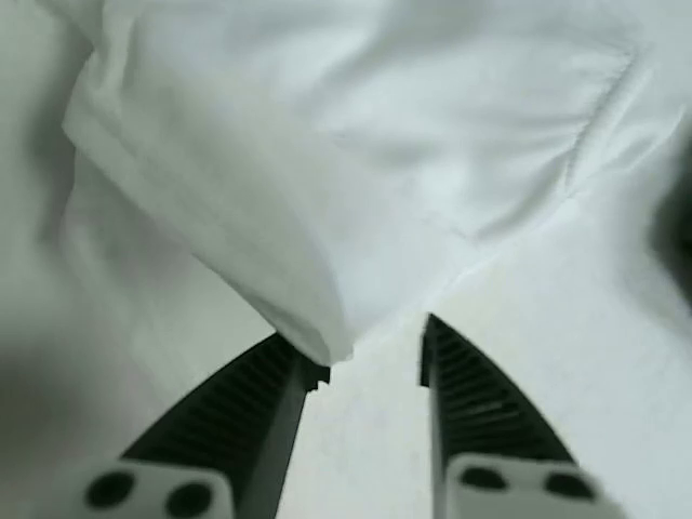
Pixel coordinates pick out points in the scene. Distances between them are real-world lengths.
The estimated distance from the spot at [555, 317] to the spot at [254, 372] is 13.8 cm.
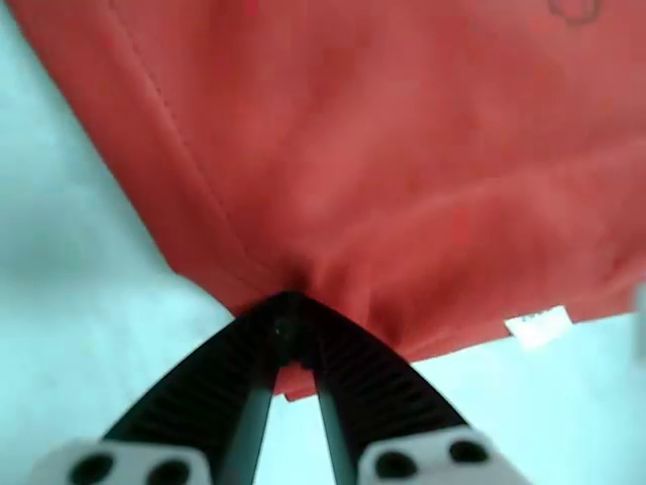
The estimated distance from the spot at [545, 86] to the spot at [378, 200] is 4.9 cm.
